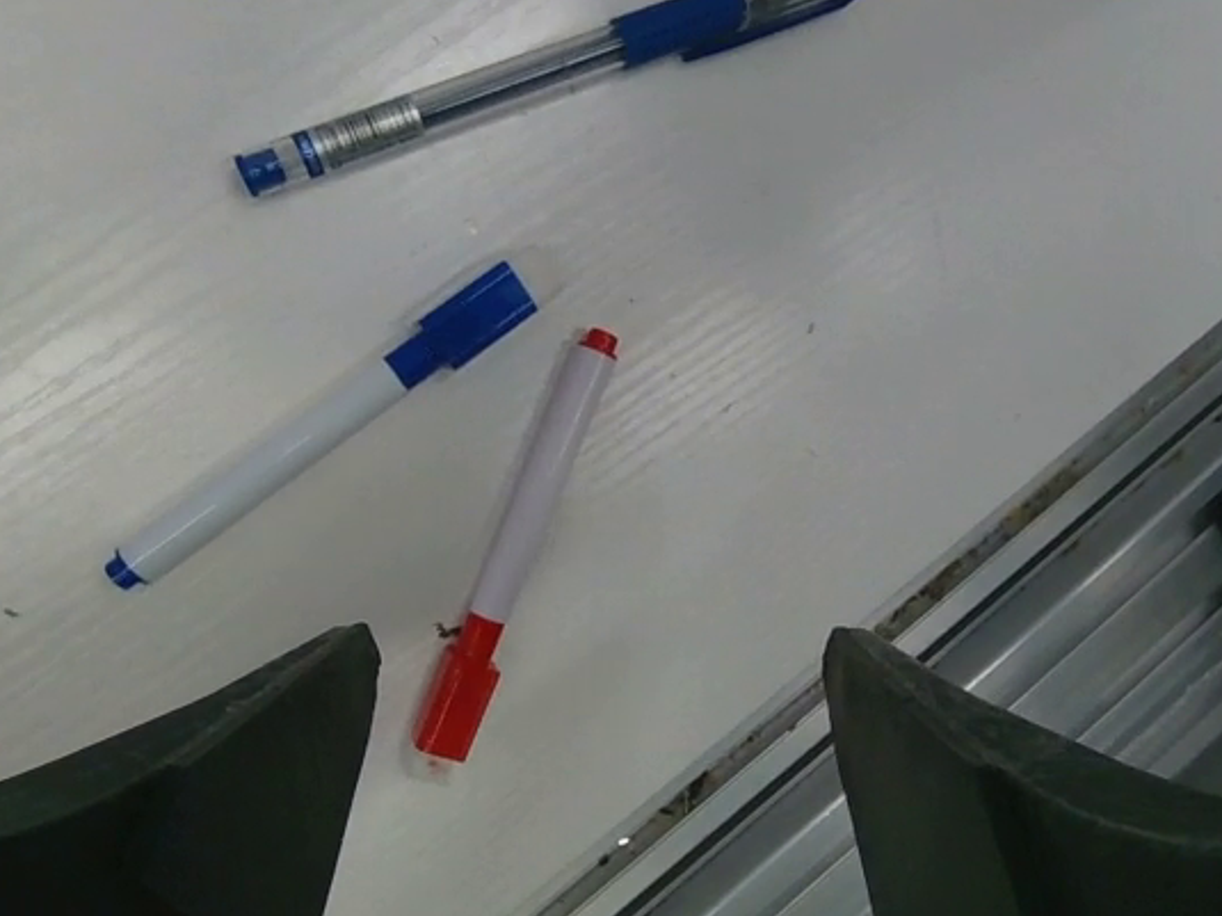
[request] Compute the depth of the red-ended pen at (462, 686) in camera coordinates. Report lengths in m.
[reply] 0.205 m, roughly.
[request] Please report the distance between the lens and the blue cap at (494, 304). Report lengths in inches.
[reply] Depth: 7.5 in.
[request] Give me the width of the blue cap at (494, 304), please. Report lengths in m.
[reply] My estimate is 0.013 m.
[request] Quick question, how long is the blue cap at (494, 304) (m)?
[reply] Probably 0.032 m.
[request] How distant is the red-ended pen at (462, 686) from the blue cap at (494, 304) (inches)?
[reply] Around 3.4 in.
